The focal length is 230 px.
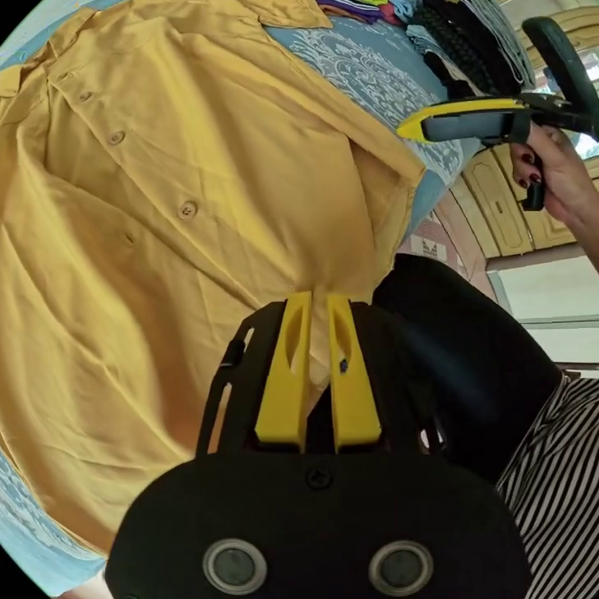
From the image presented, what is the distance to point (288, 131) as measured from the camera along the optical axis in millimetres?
258

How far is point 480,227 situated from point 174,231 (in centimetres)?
222.8

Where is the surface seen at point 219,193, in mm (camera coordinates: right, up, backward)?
(-88, 115, -230)

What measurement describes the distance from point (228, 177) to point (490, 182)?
6.600 ft

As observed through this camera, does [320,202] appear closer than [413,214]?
Yes

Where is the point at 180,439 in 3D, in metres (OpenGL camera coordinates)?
(-0.119, -0.134, -0.184)

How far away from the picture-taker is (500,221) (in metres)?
1.38

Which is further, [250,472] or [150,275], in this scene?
[150,275]

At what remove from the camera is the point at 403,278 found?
0.31 metres

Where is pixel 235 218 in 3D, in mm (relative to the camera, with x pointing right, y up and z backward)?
(-69, 86, -234)

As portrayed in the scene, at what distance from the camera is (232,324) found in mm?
222

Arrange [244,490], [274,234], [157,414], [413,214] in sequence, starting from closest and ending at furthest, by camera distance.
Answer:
[244,490] → [157,414] → [274,234] → [413,214]

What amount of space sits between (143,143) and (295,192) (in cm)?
20.1

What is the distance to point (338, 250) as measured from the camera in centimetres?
26.5

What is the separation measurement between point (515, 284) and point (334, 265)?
228.0cm

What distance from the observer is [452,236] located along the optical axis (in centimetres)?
151.5

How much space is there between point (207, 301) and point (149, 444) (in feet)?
0.53

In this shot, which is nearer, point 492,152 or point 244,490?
point 244,490

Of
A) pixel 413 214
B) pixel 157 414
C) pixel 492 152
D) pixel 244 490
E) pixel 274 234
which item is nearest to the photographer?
pixel 244 490

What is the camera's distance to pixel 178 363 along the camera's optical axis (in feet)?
0.66

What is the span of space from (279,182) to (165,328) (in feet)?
0.66

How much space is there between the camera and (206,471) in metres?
0.05

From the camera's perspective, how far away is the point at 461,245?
1561 mm
